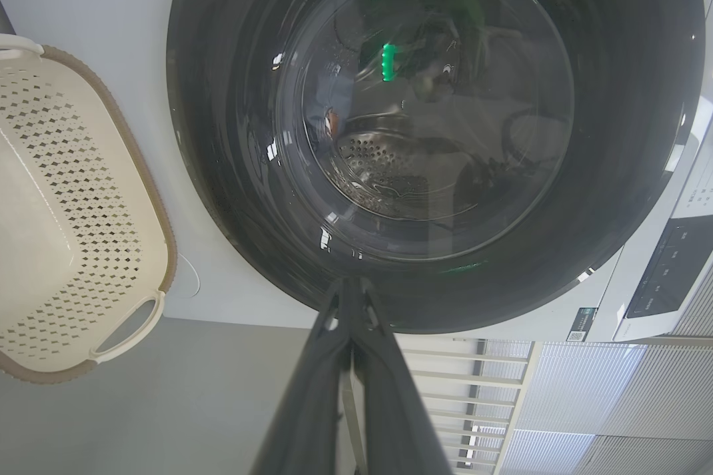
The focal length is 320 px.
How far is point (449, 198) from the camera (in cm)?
36.2
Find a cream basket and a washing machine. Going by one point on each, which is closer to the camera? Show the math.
Cream basket: at (56, 252), depth ≈ 39.7 cm
Washing machine: at (477, 149), depth ≈ 33.6 cm
Compare the depths: 33.6 < 39.7
Closer: washing machine
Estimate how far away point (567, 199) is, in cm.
30.9
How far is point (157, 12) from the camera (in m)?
0.294
